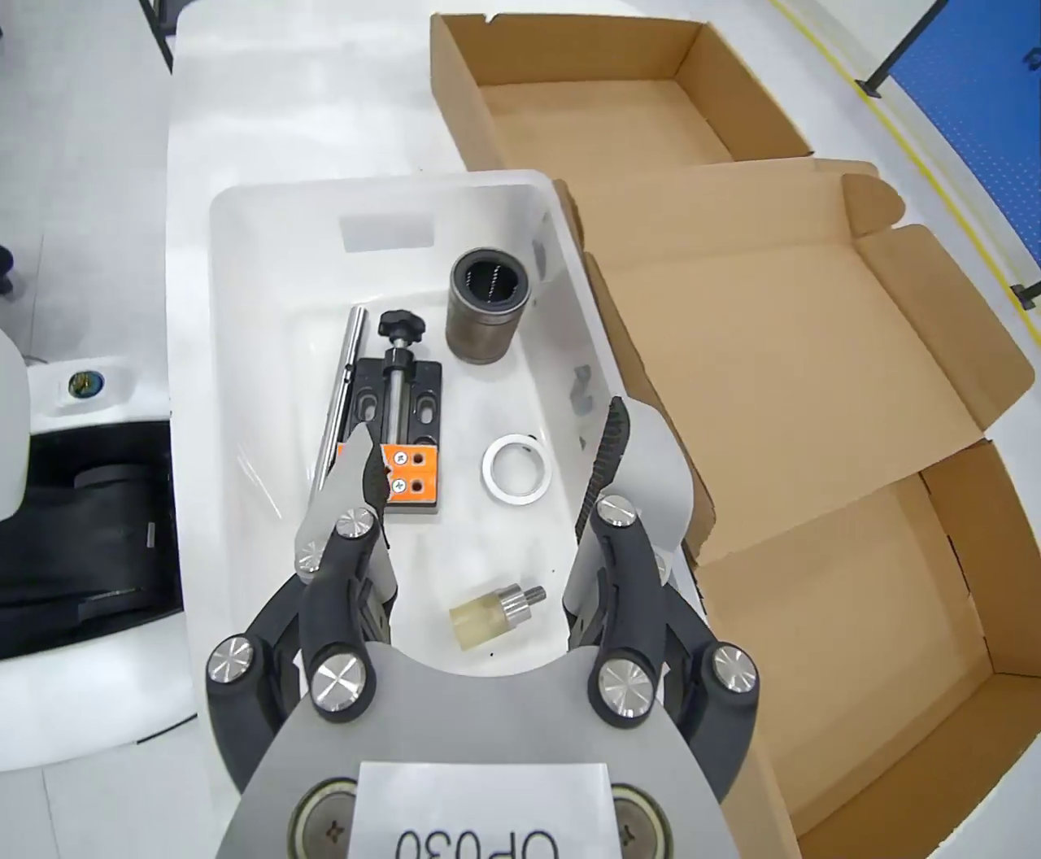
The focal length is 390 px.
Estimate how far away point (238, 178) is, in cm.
32.6
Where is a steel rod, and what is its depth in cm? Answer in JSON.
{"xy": [339, 390], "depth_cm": 27.9}
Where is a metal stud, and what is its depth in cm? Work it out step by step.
Position in the image: (490, 616)
Edges: (455, 632), (544, 590)
Size in the image = √((544 - 455)² + (632 - 590)²) = 98 px
Real size ≈ 6.0 cm
Depth = focal length × real size / size in the image = 390 × 6.0 / 98 = 23.9 cm
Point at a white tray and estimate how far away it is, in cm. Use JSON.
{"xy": [243, 268], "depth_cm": 23.5}
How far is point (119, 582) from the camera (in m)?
0.550
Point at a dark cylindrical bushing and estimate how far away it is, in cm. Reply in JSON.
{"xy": [485, 306], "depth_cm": 23.9}
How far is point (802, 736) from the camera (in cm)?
25.6
